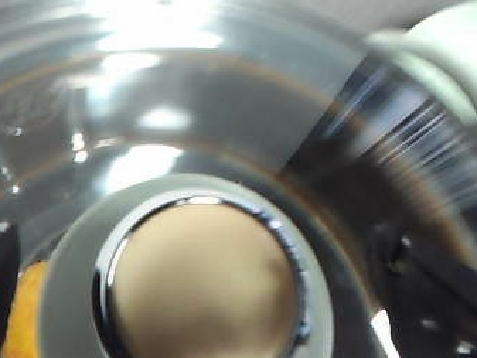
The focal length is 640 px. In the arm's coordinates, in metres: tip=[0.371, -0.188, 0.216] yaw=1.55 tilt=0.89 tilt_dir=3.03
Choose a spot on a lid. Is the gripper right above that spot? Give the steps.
Lid: at (162, 102)
Going straight down, the gripper lands at: (192, 251)
Offset right in the image: about -0.004 m
Offset up in the image: about 0.088 m
Image right, in the arm's axes = (cos(yaw), sin(yaw)) = (cos(1.55), sin(1.55)) = (0.021, 1.000)
Image up, in the arm's axes = (-sin(yaw), cos(yaw)) = (-1.000, 0.021)
Move = offset right * image right + offset up * image up = -0.004 * (0.021, 1.000) + 0.088 * (-1.000, 0.021) = (-0.088, -0.002) m
Goal = tip + move = (0.371, -0.188) + (-0.088, -0.002) = (0.283, -0.190) m
Distance to move = sqrt((-0.088)^2 + (-0.002)^2) = 0.088 m
Lined up (within 0.02 m)? 0.088 >= 0.02, so no
